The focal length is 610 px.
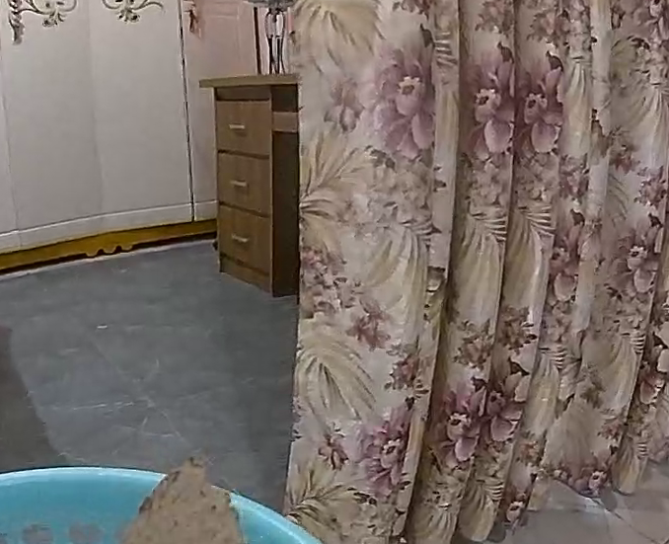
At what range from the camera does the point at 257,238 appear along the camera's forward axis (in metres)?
2.07

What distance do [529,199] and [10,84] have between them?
7.108 feet

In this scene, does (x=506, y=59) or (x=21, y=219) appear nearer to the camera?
(x=506, y=59)

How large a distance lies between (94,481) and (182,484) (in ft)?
0.48

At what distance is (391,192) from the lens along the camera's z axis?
58.9cm

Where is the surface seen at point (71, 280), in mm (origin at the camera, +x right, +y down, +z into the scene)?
(-990, 11, 2168)

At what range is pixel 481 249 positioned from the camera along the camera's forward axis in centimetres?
68.4

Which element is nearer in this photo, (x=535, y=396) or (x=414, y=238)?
(x=414, y=238)

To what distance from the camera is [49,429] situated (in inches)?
45.74

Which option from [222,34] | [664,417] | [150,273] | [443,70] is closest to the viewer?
[443,70]

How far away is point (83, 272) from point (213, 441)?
1.37 metres

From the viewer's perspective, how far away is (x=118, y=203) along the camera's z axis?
2.53 metres

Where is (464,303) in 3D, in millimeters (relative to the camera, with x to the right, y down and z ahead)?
(152, 32, 703)

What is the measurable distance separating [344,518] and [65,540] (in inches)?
20.38

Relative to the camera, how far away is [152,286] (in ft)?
6.91

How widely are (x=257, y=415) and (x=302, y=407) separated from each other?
2.044ft

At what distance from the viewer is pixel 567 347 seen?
806 millimetres

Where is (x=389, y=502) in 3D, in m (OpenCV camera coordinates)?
(0.074, 0.272, 0.699)

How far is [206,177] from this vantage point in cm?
275.9

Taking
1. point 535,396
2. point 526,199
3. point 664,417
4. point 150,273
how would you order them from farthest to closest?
point 150,273, point 664,417, point 535,396, point 526,199

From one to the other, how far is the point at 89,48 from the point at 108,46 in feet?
0.27

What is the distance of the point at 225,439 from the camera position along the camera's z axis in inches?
46.65

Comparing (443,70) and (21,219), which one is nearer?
(443,70)
